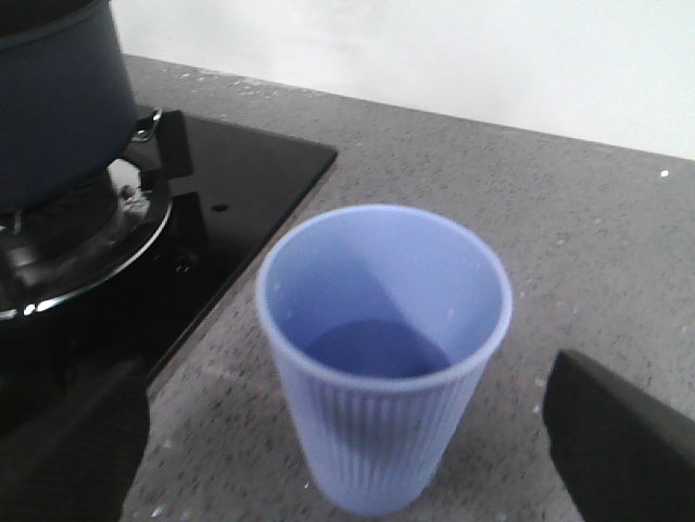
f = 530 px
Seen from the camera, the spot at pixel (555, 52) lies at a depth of 41 centimetres.
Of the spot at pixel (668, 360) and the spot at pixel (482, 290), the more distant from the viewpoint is the spot at pixel (668, 360).
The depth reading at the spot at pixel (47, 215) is 29 centimetres.
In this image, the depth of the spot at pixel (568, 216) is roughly 37 centimetres.
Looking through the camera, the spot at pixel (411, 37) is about 45 centimetres away.
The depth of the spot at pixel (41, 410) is 25 centimetres.
